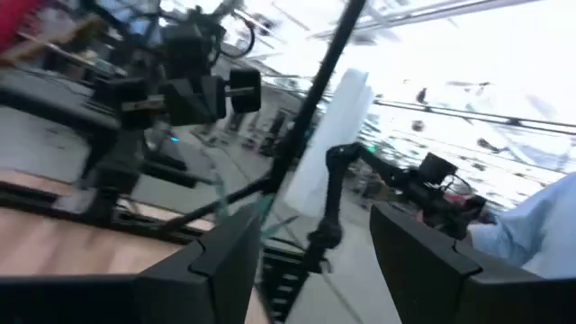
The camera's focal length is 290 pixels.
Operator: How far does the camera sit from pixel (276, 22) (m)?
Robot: Its depth is about 4.082 metres.
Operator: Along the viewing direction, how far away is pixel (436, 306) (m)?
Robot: The camera is 0.067 metres from pixel (436, 306).
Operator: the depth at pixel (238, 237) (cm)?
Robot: I'd estimate 7.6 centimetres.
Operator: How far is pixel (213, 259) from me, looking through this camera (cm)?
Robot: The camera is 6.4 centimetres from pixel (213, 259).
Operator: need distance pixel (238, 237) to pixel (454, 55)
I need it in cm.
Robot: Roughly 465.7 centimetres in a straight line.
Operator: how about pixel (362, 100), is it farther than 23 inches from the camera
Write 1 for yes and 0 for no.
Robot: 1
